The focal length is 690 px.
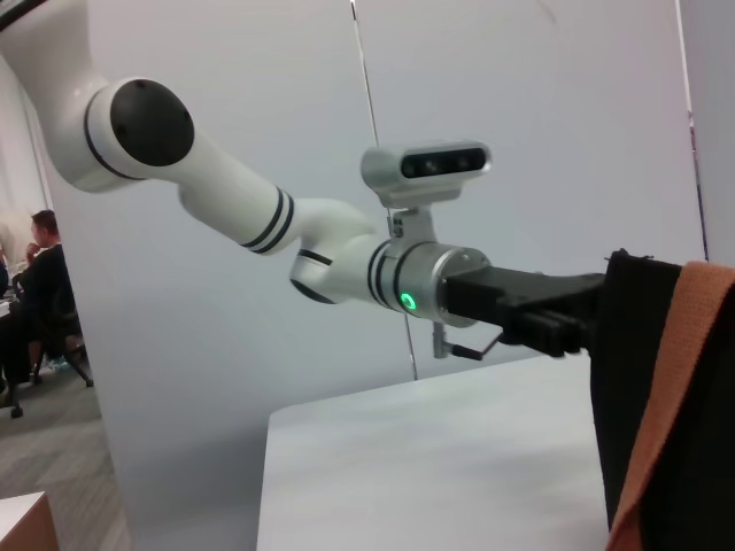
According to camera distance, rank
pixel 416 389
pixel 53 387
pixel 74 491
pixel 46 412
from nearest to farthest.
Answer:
pixel 416 389
pixel 74 491
pixel 46 412
pixel 53 387

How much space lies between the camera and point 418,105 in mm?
830

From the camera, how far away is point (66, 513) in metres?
2.481

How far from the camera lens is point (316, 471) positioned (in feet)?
2.051

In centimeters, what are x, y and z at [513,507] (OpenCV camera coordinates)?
(9.9, 16.4, 49.8)

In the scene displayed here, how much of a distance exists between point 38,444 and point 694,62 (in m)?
3.378

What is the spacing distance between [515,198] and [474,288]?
424 mm

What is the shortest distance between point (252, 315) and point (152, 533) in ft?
0.978

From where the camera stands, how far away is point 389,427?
2.320 ft

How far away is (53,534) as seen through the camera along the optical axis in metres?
1.263

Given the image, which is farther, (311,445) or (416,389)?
(416,389)

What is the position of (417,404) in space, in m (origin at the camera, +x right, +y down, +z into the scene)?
(0.047, 0.141, 0.765)

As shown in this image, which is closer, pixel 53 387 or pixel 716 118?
pixel 716 118

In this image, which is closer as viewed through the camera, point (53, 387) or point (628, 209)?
point (628, 209)

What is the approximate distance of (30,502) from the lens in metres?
1.232

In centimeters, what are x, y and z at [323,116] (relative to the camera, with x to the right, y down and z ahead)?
(-6.1, -18.9, 81.9)

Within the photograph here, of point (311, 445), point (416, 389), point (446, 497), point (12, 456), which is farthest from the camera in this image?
point (12, 456)

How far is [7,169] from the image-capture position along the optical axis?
16.424 ft

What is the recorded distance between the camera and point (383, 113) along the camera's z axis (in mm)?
827

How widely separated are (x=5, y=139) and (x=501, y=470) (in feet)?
17.582

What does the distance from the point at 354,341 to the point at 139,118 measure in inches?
18.13

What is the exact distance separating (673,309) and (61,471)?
10.247ft

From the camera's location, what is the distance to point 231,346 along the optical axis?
847 millimetres
